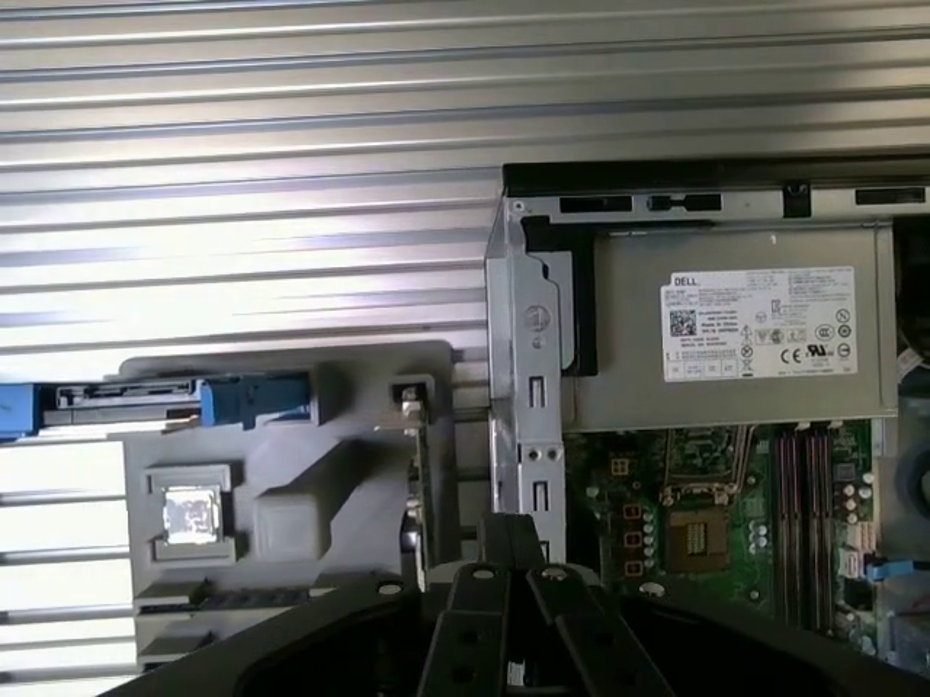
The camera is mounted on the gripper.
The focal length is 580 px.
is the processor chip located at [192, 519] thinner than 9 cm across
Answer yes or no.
yes
